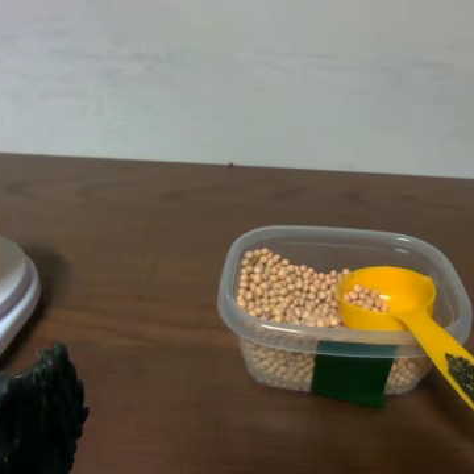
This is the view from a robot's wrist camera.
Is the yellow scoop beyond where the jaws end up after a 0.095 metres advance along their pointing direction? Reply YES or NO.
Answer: YES.
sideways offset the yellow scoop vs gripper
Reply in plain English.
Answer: Best guess: 0.086 metres to the right.
